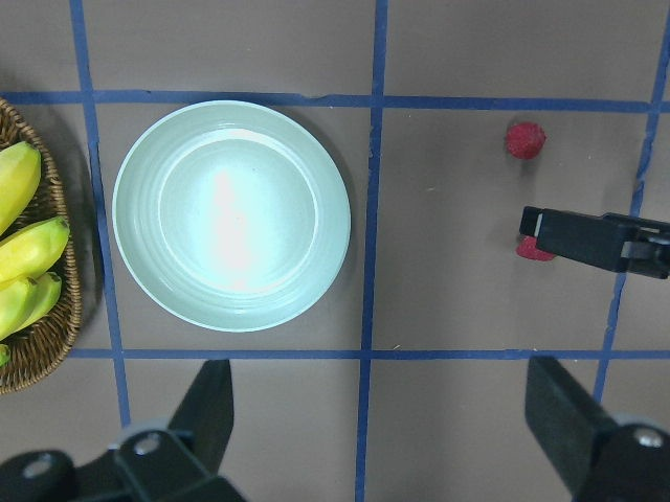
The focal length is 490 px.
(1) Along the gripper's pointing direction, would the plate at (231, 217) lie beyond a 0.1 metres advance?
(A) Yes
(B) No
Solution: A
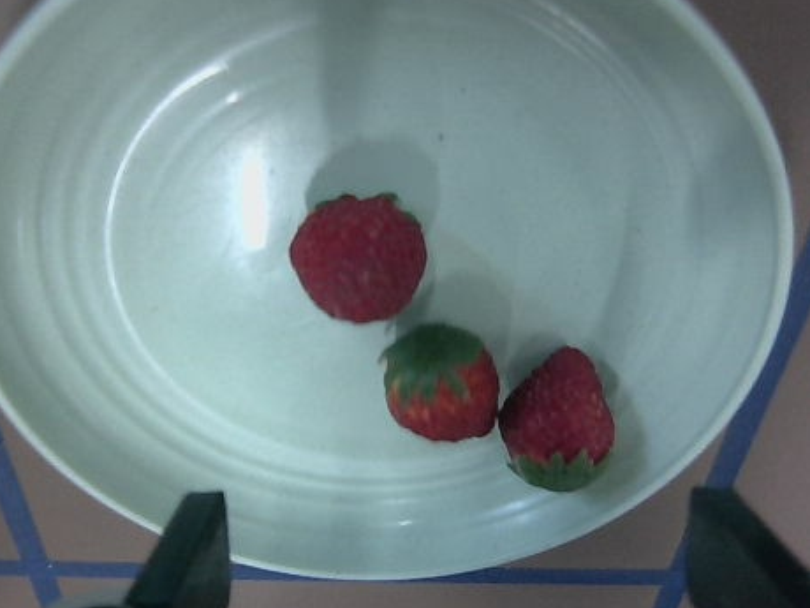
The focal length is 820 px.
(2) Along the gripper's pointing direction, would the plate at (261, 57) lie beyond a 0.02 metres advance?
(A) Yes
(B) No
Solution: A
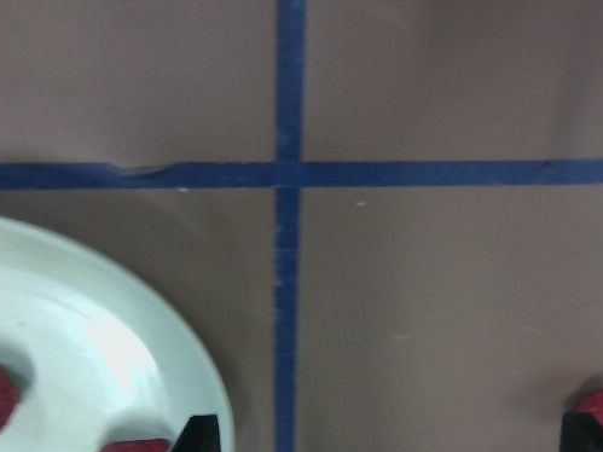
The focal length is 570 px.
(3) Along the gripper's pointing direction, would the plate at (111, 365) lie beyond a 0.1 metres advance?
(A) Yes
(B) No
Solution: B
